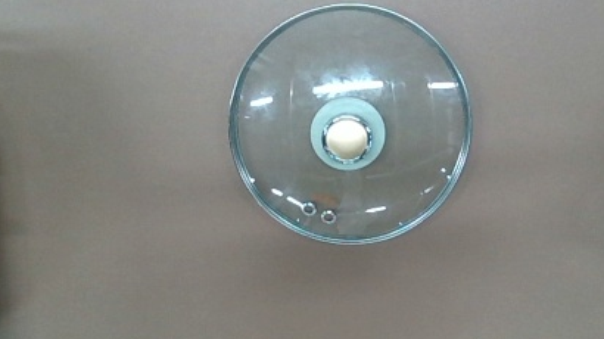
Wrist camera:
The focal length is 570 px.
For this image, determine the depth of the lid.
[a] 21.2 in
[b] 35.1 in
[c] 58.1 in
[a] 21.2 in
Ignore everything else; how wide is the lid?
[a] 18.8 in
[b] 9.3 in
[b] 9.3 in
